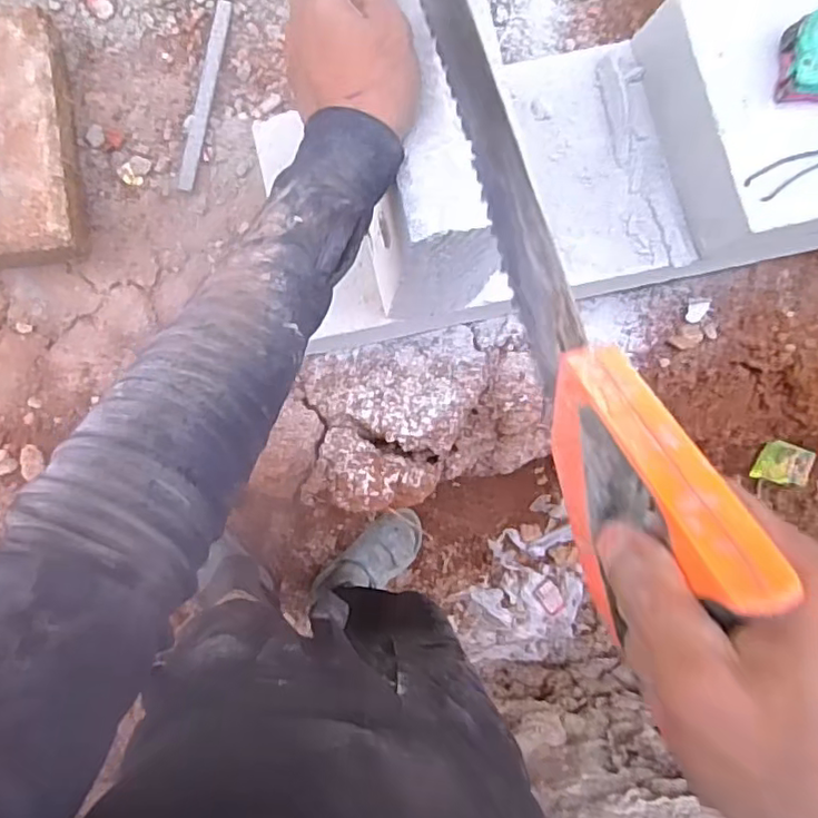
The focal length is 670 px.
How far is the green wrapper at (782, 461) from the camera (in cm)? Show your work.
Opposite edges: (756, 457), (811, 475)
Actual size ≈ 12.1 cm
Size in the image = √((811 − 756)² + (475 − 457)²) = 58 px
Depth = focal length × actual size ÷ size in the image = 670 × 12.1 ÷ 58 = 139.8 cm
